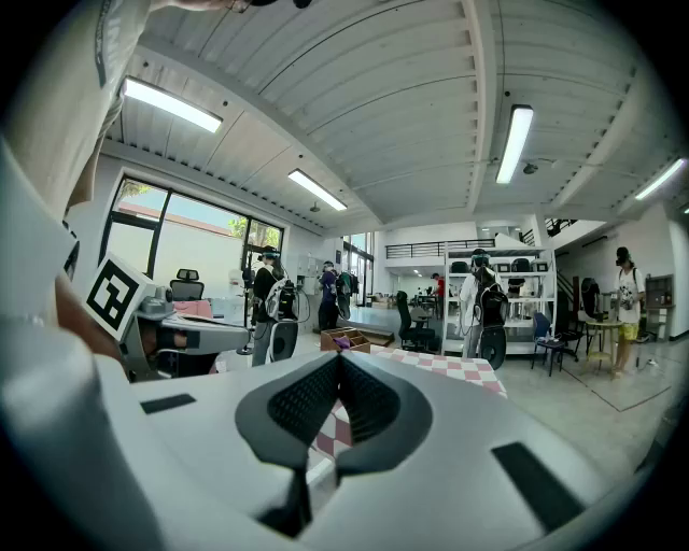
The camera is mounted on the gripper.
Query: Please determine how far apart the spot at pixel 410,142 and the spot at pixel 266,208 are. Give it in centimetres. Digits only.
Result: 292
Query: How much distance lies between the spot at pixel 401,295 and the spot at pixel 226,283, point to point? Give it in centimetres. Digits only.
Result: 337
Query: depth check: the spot at pixel 266,208 beyond the spot at pixel 401,295? True or false?
Result: True
Query: What is the depth value of the spot at pixel 307,344? Give it in centimetres. Digits only.
Result: 296
Query: Find the depth of the spot at pixel 410,142. Give it in centimetres. Digits only.
Result: 159
